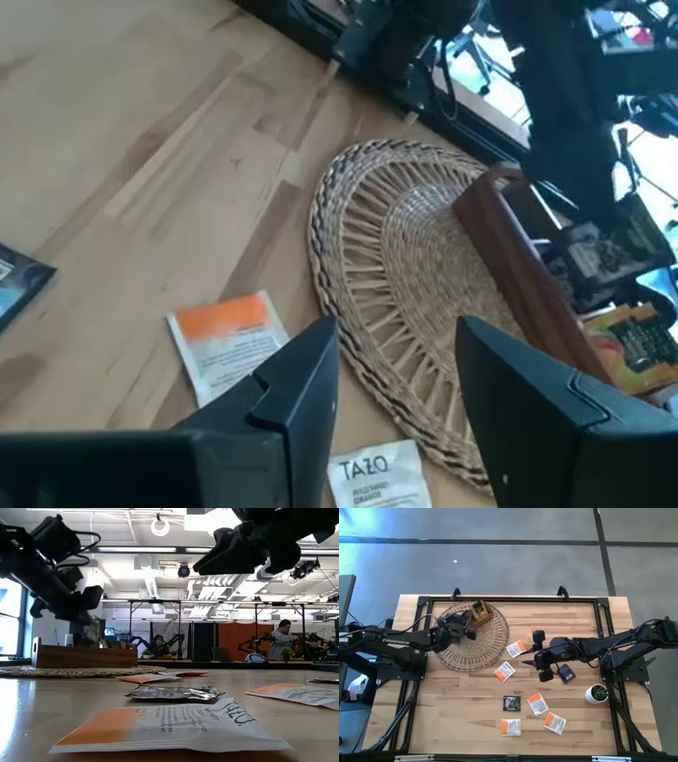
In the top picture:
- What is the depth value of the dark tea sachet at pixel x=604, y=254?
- 15.0 in
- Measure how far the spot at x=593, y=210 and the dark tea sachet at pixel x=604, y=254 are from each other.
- 2.0 in
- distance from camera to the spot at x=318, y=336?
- 3.6 in
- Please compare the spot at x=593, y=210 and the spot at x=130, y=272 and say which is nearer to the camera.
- The spot at x=130, y=272
